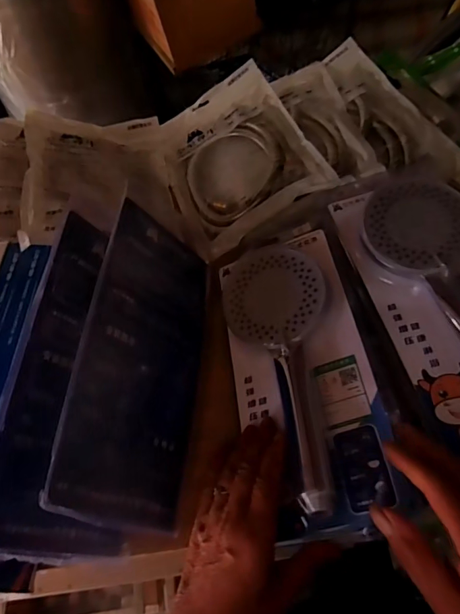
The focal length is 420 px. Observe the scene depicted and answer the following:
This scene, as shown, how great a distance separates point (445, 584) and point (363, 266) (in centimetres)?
27.3

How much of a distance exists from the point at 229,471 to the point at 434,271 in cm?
25.2

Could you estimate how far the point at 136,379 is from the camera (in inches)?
13.81

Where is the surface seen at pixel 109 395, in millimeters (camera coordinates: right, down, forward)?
(-94, 69, 326)

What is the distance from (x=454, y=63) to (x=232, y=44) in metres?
1.150

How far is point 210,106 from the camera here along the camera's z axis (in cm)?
64.7

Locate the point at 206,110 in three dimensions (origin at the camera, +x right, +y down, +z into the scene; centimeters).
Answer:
(-3.6, -30.5, 64.7)

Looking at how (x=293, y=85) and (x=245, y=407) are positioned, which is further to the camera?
(x=293, y=85)

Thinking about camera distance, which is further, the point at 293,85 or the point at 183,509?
the point at 293,85

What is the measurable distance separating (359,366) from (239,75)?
504 millimetres

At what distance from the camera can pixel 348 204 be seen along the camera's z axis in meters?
0.465

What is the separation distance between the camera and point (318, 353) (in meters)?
0.389

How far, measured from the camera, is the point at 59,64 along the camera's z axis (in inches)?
63.72

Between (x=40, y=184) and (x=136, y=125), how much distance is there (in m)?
0.226

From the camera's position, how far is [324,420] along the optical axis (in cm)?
35.8

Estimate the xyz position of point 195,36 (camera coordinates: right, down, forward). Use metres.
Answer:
(-0.121, -0.940, 1.443)

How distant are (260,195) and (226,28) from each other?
1.269 metres

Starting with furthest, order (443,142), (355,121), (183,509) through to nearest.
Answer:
(355,121)
(443,142)
(183,509)

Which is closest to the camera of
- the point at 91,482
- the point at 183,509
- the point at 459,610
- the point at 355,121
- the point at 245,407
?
the point at 459,610

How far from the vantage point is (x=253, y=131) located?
564mm

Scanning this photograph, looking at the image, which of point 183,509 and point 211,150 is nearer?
point 183,509

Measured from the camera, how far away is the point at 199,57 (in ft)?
4.937

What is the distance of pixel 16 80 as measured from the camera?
1609 millimetres
